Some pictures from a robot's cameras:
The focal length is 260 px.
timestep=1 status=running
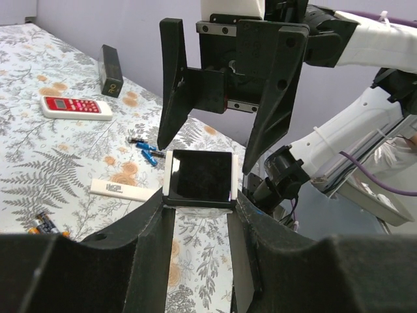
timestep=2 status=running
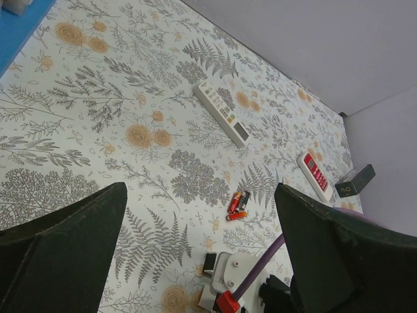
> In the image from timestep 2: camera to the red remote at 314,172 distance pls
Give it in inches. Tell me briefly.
Relative to the camera, the red remote at 314,172 sits at a depth of 25.2 in.
